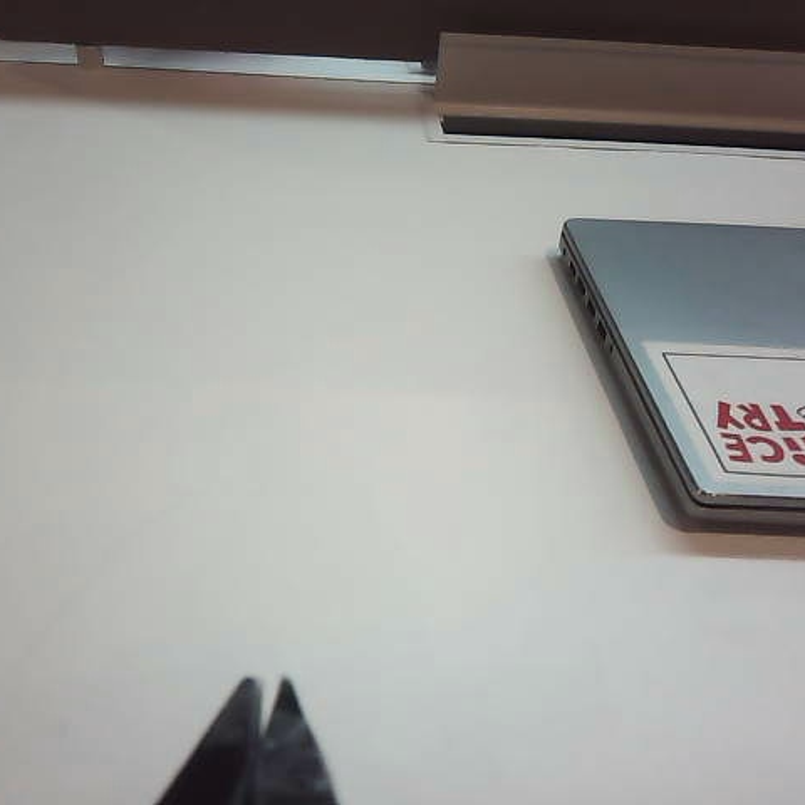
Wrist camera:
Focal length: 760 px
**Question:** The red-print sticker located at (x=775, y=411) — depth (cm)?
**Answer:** 31.9 centimeters

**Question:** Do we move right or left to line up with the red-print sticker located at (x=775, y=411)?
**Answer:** right

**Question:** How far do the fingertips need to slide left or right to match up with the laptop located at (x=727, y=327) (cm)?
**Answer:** right: 19.3 centimeters

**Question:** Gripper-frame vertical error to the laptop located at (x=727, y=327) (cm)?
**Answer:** down: 6.7 centimeters

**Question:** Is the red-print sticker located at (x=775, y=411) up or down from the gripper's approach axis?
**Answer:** down

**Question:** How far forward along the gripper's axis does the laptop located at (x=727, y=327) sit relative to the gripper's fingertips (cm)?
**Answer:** 27.8 centimeters

